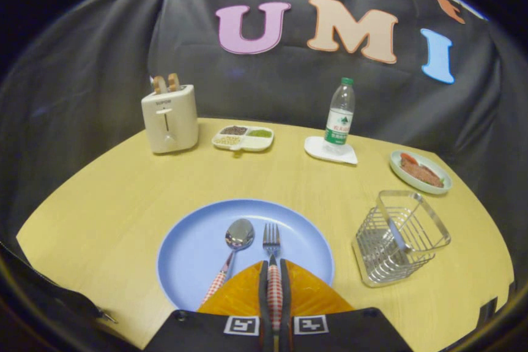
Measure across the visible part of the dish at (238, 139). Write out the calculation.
True size ~ 16.4 cm
Edges: (213, 136), (273, 139)
Size in pixels = sqrt((273 - 213)**2 + (139 - 136)**2) = 60 px
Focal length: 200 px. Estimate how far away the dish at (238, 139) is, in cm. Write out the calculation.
Depth = focal length * true size / size in pixels = 200 * 16.4 / 60 = 54.7 cm
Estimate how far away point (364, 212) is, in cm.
34.0
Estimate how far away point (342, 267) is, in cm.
24.1
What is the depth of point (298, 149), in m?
0.530
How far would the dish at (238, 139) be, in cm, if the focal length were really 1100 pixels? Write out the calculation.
Depth = focal length * true size / size in pixels = 1100 * 16.4 / 60 = 300.7 cm
